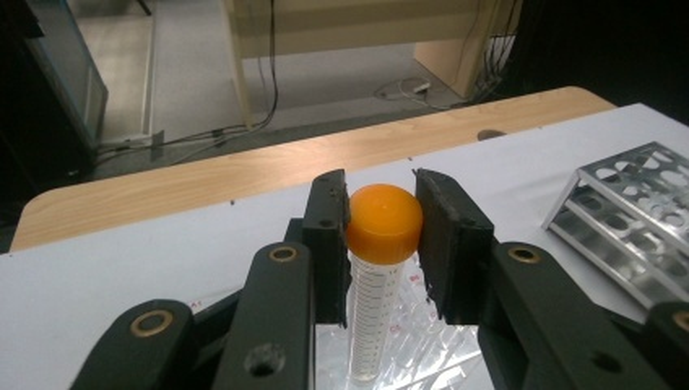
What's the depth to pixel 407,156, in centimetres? 43.9 centimetres
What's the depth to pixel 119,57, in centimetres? 215.3 centimetres
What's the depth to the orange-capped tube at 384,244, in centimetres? 9.2 centimetres
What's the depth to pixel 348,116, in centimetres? 170.3 centimetres
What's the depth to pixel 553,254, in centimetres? 31.3 centimetres
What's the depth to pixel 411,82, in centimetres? 199.4 centimetres
